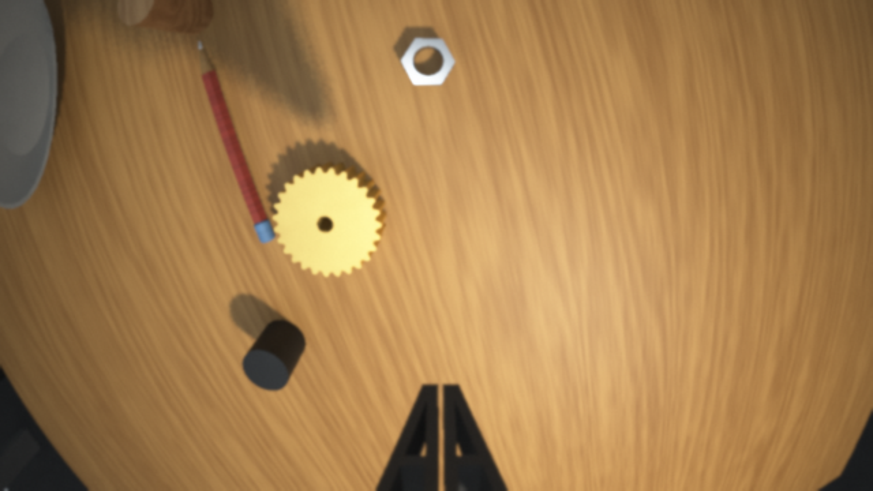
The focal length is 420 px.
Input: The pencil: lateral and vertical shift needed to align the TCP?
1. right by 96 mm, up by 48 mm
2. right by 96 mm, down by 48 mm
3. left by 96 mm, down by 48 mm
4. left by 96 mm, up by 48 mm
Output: 4
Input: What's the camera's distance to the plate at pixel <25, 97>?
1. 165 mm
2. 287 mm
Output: 1
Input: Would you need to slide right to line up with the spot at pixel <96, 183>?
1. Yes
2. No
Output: 2
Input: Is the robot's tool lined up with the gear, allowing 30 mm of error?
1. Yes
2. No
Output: 2
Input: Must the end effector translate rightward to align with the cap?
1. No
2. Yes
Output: 1
